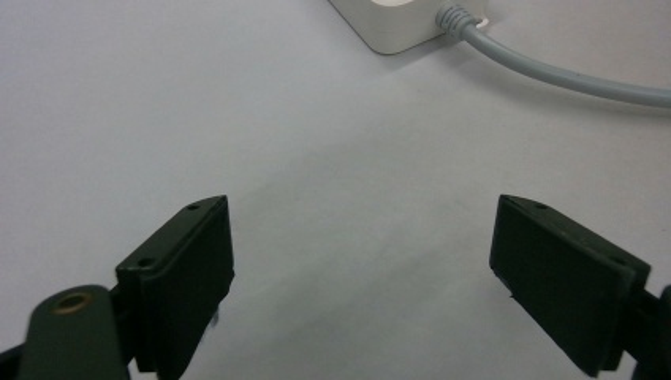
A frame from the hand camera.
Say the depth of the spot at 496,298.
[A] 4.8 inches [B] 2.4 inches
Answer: [A] 4.8 inches
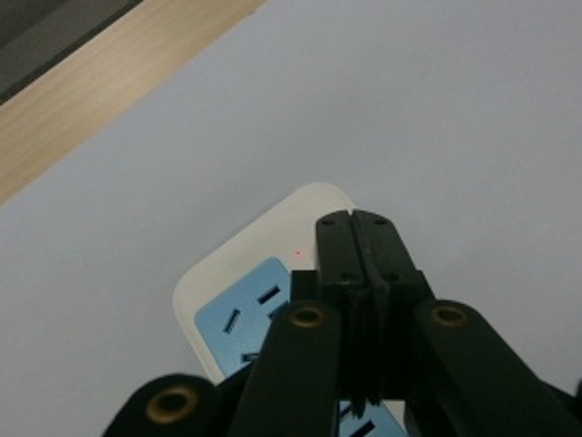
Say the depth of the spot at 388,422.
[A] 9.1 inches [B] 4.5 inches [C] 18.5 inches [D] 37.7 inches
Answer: [B] 4.5 inches
